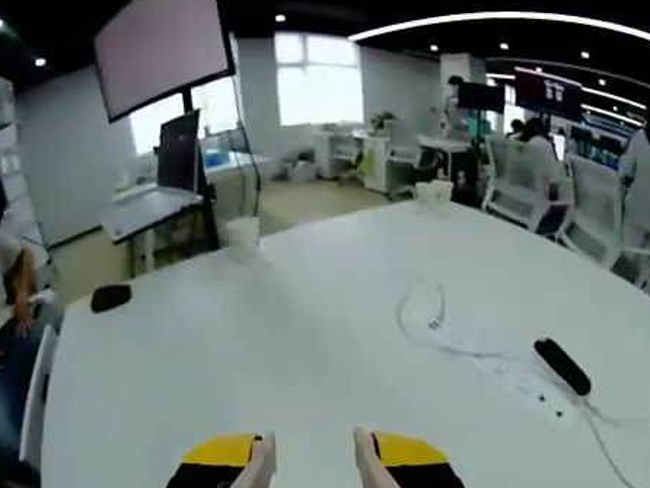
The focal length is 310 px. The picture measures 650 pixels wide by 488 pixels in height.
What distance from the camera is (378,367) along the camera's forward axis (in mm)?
365

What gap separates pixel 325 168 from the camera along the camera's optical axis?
15.471 ft

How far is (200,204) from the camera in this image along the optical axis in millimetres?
766

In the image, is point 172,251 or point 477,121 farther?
point 477,121

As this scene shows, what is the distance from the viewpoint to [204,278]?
601 millimetres

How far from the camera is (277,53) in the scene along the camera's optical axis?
425.8 centimetres

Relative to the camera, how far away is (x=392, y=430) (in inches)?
10.88

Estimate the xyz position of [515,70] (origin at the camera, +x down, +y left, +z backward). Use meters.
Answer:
(-1.490, -1.529, -1.881)

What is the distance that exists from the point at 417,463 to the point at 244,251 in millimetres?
624

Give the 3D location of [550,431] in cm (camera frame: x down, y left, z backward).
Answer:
(20.2, -26.7, -23.6)

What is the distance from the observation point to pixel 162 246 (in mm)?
2433

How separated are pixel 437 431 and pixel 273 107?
494.6 cm

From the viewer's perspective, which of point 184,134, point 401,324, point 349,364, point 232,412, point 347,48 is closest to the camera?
point 232,412

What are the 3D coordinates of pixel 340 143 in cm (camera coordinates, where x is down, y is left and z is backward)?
(-155.1, -23.8, -457.0)

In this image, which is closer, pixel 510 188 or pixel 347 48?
pixel 510 188

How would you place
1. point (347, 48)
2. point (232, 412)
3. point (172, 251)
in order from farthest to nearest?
point (347, 48)
point (172, 251)
point (232, 412)

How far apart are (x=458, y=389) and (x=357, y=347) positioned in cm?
14.8

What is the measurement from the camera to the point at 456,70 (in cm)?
500.3

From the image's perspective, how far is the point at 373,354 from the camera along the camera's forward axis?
386 millimetres

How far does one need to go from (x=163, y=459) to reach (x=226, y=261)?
0.472 meters

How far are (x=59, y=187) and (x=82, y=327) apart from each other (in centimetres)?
433.8

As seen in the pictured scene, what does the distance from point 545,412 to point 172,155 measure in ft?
3.449

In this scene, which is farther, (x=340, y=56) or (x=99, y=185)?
(x=340, y=56)
